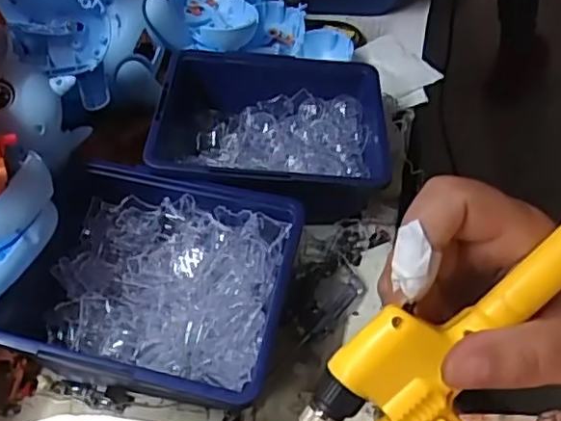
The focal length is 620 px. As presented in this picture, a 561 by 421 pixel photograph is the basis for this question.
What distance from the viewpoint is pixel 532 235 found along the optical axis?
0.797 ft

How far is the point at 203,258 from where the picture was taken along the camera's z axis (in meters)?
0.39

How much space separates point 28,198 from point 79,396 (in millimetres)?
135

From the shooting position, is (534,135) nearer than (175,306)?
No

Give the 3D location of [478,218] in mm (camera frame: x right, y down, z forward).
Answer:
(72, 3, 236)

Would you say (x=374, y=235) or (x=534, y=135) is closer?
(x=374, y=235)

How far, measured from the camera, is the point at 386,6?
0.65 m

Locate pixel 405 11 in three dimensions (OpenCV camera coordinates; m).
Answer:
(0.129, -0.209, 0.663)

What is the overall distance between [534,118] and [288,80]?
4.454 feet

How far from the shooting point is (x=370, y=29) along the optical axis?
646 mm

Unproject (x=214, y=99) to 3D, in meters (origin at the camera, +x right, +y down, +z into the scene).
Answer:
(-0.056, -0.093, 0.514)

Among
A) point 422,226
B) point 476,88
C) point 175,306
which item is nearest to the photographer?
point 422,226

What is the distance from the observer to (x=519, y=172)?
68.08 inches

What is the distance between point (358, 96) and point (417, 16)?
0.21 meters

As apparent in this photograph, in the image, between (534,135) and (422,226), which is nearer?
(422,226)

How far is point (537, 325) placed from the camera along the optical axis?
0.767ft

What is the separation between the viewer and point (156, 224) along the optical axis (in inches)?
16.31

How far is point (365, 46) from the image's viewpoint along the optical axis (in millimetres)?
603

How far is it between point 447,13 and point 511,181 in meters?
0.99

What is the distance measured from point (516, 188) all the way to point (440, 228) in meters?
1.60

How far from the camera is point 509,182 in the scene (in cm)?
172.7

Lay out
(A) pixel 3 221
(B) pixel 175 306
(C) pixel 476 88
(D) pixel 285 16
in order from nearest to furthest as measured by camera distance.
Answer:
(A) pixel 3 221 < (B) pixel 175 306 < (D) pixel 285 16 < (C) pixel 476 88

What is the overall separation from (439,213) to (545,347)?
0.06 meters
